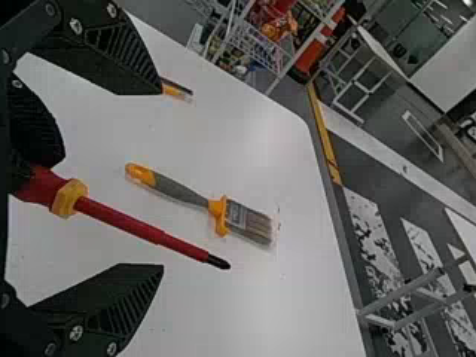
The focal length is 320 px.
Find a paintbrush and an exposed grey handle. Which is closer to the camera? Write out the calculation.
Paintbrush: at (240, 219), depth ~ 47.3 cm
Exposed grey handle: at (167, 186), depth ~ 42.8 cm
Depths: 42.8 < 47.3
Closer: exposed grey handle
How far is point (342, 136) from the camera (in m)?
3.278
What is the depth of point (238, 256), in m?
0.446
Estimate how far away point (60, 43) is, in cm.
12.3
